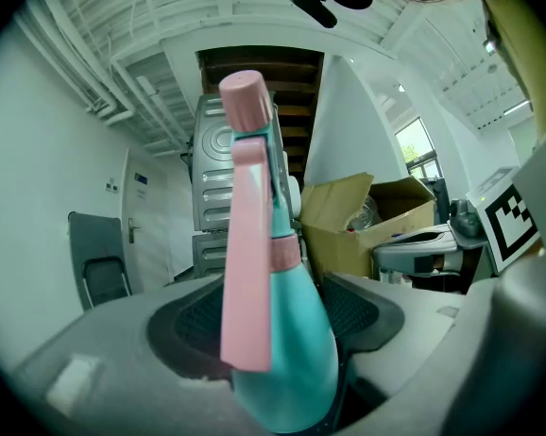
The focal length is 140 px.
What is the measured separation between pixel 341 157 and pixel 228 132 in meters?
1.204

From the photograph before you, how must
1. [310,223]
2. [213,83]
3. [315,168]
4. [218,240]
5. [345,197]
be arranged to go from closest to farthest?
[345,197]
[218,240]
[310,223]
[213,83]
[315,168]

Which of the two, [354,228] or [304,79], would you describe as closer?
[354,228]

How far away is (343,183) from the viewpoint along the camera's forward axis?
590 mm

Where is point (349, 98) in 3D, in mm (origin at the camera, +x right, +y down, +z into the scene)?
(715, -1098, 965)

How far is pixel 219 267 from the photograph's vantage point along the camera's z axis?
62.2 cm

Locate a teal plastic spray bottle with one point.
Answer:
(293, 356)

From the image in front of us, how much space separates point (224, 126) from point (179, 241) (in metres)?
2.565

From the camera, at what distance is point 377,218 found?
75.2cm

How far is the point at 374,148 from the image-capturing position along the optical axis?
898mm

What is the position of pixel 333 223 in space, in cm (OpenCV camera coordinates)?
(23.5, 2.2, 52.6)

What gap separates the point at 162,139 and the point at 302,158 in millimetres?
2184

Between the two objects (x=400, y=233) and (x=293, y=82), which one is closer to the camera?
(x=400, y=233)

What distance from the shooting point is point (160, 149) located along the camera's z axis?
1879 mm

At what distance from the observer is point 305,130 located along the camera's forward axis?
63.74 inches

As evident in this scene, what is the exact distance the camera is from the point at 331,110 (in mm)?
1288

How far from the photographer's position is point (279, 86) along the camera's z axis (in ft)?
3.763

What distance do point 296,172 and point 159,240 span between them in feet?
8.241
